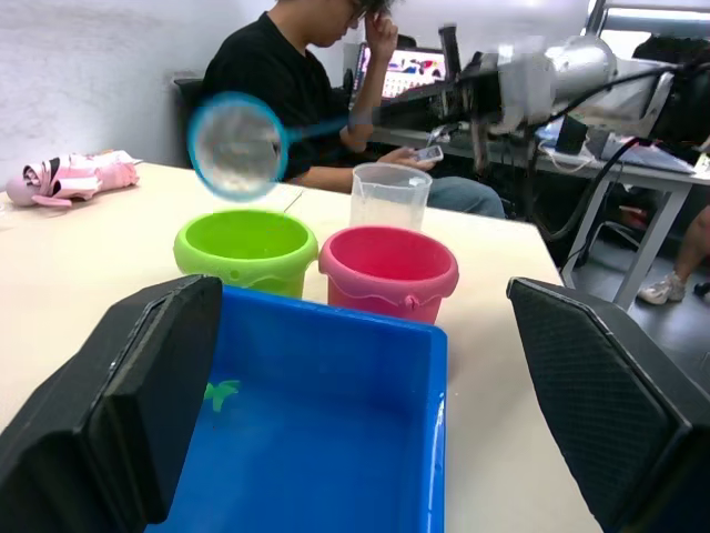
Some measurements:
Q: Does the camera see the person seen at column 307, row 83 at a greater distance than the point at column 582, row 337?
A: yes
Q: depth from camera for the point at column 129, row 76
A: 33.9in
Q: How much farther away does the point at column 204, row 254 sit than the point at column 579, row 327?
A: 10.8in
Q: How far from the camera would you say the point at column 550, row 402 is?
A: 3.3in
Q: Of the two, the point at column 434, row 478 and the point at column 608, row 499, which is closest to the camera?
A: the point at column 608, row 499
